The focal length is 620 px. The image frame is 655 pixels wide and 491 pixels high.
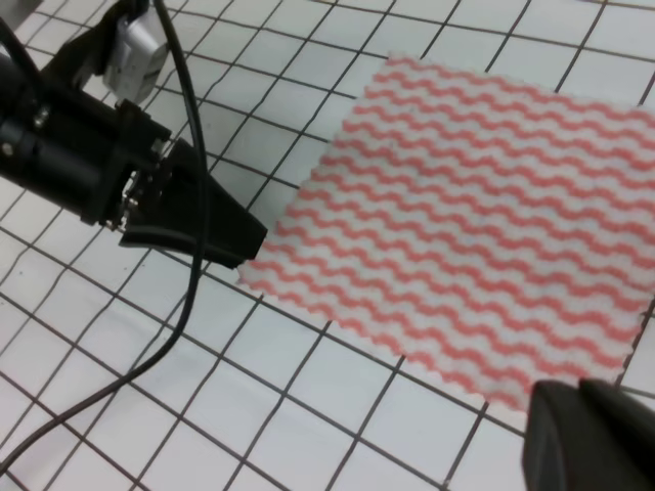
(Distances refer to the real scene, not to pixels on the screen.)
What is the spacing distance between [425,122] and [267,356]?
0.585ft

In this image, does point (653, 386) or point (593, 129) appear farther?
point (593, 129)

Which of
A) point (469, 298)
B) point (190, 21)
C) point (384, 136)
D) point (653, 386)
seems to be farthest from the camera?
point (190, 21)

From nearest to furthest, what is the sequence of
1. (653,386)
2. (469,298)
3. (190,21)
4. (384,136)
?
(653,386) → (469,298) → (384,136) → (190,21)

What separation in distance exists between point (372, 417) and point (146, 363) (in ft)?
0.455

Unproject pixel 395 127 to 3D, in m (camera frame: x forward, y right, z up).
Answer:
(0.402, 0.051, 0.088)

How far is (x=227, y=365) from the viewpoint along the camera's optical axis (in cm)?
35.3

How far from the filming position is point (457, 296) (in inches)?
13.02

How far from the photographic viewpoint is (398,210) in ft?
1.212

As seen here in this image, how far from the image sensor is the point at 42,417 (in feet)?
1.230

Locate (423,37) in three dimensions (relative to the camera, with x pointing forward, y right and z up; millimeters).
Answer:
(437, 74, 158)

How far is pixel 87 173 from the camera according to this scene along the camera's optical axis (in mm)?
284

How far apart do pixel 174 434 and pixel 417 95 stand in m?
0.258

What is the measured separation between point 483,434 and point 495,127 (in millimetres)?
186

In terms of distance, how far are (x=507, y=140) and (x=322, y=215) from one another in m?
0.118

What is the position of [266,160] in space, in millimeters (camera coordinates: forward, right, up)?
(424, -34, 71)

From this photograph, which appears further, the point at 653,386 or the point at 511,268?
the point at 511,268

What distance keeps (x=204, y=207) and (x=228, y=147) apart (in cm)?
14.8

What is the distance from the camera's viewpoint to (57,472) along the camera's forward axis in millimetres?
353

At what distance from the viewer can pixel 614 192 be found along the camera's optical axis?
333 millimetres

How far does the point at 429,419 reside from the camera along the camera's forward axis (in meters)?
0.304

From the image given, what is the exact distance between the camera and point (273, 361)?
1.132 ft

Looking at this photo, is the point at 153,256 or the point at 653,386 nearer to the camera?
the point at 653,386
